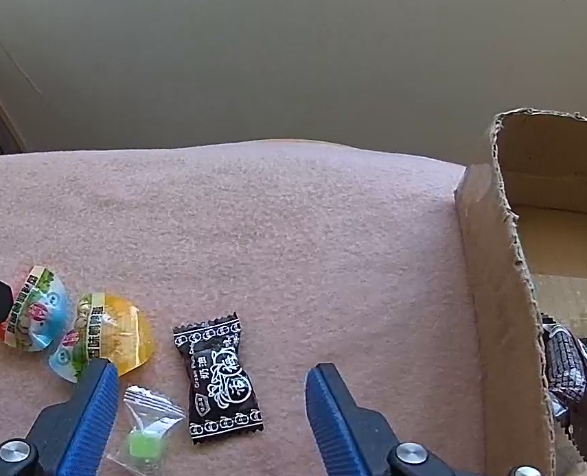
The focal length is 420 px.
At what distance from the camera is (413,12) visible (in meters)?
0.51

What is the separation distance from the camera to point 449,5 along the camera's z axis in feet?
1.62

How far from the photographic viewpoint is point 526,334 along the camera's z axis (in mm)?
120

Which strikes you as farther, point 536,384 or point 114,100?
point 114,100

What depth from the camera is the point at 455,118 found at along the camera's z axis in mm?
663

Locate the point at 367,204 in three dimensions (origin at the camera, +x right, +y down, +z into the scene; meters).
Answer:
(0.038, -0.017, 0.211)

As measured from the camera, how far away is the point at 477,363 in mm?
170

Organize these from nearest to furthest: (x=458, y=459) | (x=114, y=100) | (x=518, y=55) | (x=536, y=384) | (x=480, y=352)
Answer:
(x=536, y=384), (x=458, y=459), (x=480, y=352), (x=518, y=55), (x=114, y=100)

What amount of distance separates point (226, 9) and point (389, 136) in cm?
34.6

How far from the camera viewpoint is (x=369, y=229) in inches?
8.00

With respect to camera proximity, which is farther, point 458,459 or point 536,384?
point 458,459

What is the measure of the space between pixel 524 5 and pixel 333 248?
1.770 feet

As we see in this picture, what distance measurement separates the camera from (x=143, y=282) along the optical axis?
0.607 ft

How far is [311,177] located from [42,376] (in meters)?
0.16

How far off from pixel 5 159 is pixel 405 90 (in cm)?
56.7

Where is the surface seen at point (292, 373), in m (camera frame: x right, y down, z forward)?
(0.001, 0.054, 0.166)

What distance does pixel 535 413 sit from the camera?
0.10m

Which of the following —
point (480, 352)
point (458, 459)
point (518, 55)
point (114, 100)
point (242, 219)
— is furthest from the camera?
point (114, 100)

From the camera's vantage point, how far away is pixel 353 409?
0.310 ft

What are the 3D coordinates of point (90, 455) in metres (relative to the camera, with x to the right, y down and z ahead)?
(-0.044, 0.050, 0.079)

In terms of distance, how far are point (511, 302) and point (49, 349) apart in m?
0.19

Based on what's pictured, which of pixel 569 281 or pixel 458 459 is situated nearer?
pixel 458 459

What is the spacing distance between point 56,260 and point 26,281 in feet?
0.09
